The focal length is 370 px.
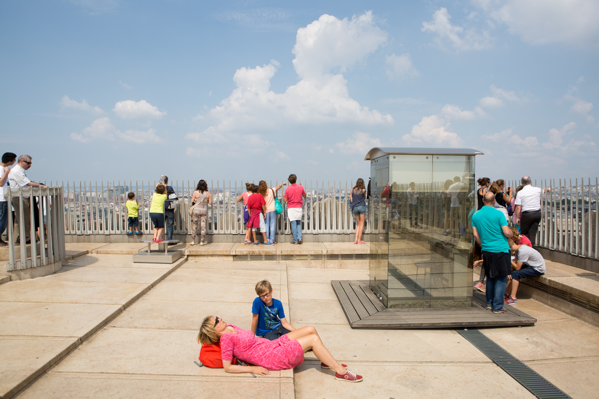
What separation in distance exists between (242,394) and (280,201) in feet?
25.5

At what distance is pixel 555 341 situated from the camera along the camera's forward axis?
4.73m

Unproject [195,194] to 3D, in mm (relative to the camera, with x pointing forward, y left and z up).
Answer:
(9797, 2752, 143)

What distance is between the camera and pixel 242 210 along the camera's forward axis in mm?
10953

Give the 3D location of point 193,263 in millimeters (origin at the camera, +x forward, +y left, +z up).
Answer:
(8859, 2537, -1543)

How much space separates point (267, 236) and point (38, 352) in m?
7.13

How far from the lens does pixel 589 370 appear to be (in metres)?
4.00

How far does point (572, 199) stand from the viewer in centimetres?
759

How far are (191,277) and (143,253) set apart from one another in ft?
4.97

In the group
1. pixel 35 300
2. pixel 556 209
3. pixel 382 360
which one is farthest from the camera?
pixel 556 209

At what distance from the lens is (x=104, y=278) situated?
6.71 m

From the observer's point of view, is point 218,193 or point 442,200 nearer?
point 442,200

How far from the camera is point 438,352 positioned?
14.3 ft

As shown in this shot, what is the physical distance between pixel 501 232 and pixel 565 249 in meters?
3.48

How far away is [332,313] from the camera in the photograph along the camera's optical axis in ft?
18.7

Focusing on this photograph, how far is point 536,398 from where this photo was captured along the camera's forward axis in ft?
11.2

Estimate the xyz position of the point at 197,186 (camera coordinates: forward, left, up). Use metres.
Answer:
(9.85, 2.70, 0.36)

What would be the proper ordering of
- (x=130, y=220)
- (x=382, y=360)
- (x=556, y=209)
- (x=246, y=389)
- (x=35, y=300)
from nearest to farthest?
1. (x=246, y=389)
2. (x=382, y=360)
3. (x=35, y=300)
4. (x=556, y=209)
5. (x=130, y=220)

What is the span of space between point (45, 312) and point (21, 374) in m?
1.79

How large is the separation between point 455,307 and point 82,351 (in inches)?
198

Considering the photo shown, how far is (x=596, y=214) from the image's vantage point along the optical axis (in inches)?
271

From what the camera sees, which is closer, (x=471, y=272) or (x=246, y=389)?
(x=246, y=389)

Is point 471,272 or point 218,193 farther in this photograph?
point 218,193
